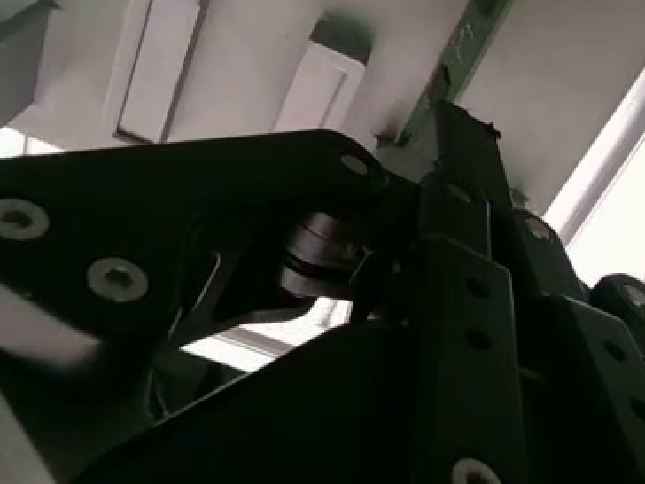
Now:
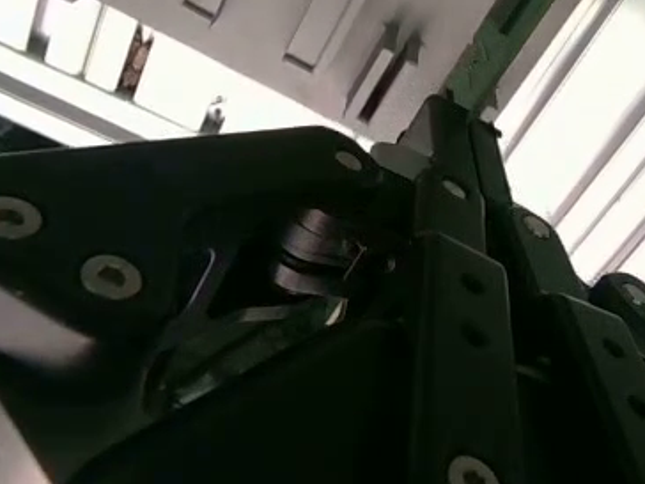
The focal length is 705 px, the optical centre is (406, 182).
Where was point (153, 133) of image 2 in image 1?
hidden
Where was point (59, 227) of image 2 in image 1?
on the gripper
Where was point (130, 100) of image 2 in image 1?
hidden
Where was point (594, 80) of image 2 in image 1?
out of view
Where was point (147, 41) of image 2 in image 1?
hidden
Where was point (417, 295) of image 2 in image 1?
on the gripper
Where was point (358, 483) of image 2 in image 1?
on the gripper
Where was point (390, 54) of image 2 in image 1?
hidden
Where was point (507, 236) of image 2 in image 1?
on the gripper
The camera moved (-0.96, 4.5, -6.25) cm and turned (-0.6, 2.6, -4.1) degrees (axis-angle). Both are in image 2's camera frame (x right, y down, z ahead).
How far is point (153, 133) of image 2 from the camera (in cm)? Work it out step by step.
Same point in image 1: hidden, so can't triangulate
Depth ≈ 31.8 cm
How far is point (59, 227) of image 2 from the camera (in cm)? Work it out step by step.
Same point in image 1: it moves with the camera, so can't triangulate
Depth ≈ 7.6 cm
